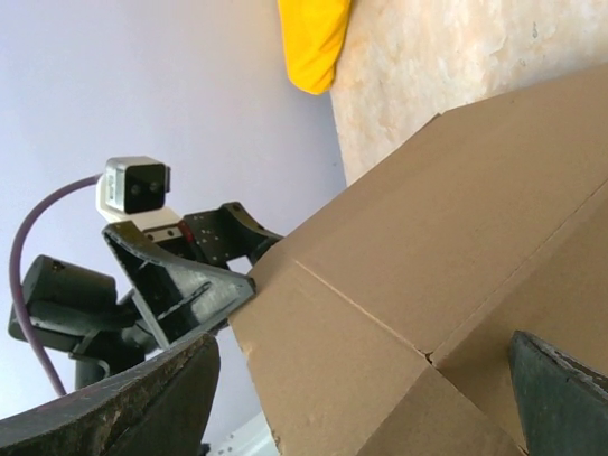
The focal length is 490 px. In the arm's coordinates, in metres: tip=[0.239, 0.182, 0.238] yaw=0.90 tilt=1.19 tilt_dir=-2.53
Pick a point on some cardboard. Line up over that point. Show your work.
Cardboard: pixel (559, 210)
Going straight down, the gripper lands at: (423, 322)
Error right in the image: about -0.005 m, after correcting for the viewing angle (in raw pixels, the point is right of the landing spot)
Error up in the image: about 0.028 m
Image right, in the arm's axes = (cos(yaw), sin(yaw)) = (cos(0.90), sin(0.90)) = (0.622, 0.783)
Image up, in the arm's axes = (-sin(yaw), cos(yaw)) = (-0.783, 0.622)
Move = error right * image right + error up * image up = -0.005 * (0.622, 0.783) + 0.028 * (-0.783, 0.622) = (-0.025, 0.014) m
New position = tip + move = (0.239, 0.182) + (-0.025, 0.014) = (0.214, 0.196) m
Distance to move = sqrt((-0.025)^2 + 0.014^2) = 0.029 m
Lined up before the move (within 0.02 m)? 0.029 >= 0.02, so no
